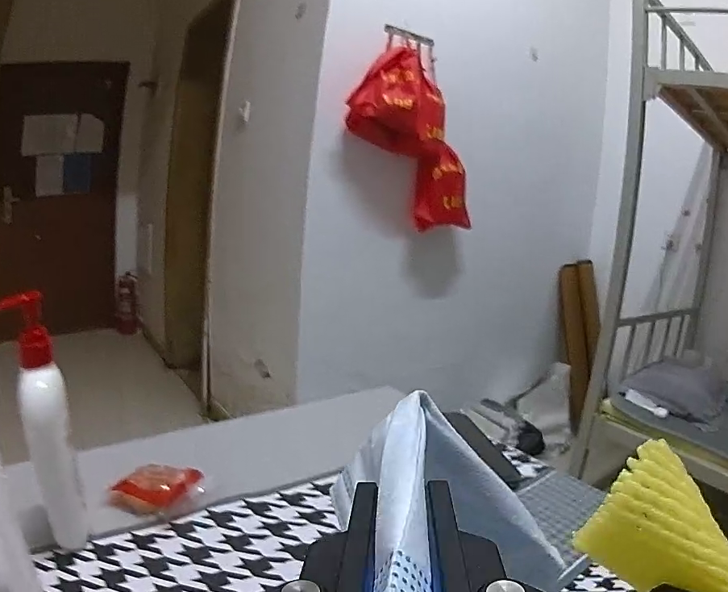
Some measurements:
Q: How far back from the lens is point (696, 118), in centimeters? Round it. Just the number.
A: 139
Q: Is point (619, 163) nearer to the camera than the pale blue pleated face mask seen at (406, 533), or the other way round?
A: pale blue pleated face mask seen at (406, 533)
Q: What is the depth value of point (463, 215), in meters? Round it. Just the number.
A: 1.65
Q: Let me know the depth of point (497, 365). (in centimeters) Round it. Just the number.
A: 207
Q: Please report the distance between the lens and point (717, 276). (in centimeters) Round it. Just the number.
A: 182
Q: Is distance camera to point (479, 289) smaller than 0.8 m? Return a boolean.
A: False
